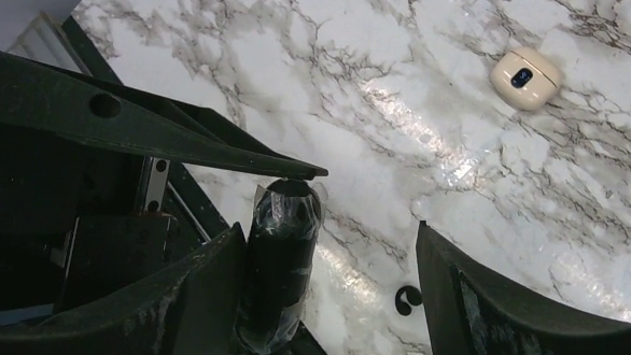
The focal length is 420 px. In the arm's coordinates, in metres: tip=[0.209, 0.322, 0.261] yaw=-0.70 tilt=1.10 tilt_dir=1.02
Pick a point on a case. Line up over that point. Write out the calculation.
Case: at (523, 83)
Where the gripper would land: (419, 254)
Error right in the image ≈ 0.098 m
Error up in the image ≈ 0.138 m
Image right, in the arm's axes = (cos(yaw), sin(yaw)) = (cos(-0.70), sin(-0.70)) = (0.765, -0.644)
Image up, in the arm's axes = (-sin(yaw), cos(yaw)) = (0.644, 0.765)
Move = error right × image right + error up × image up = 0.098 × (0.765, -0.644) + 0.138 × (0.644, 0.765) = (0.164, 0.042) m
Goal = tip + move = (0.209, 0.322) + (0.164, 0.042) = (0.373, 0.364) m
Distance to move = √(0.164² + 0.042²) = 0.169 m
Lined up before moving (within 0.02 m)? 0.169 ≥ 0.02, so no
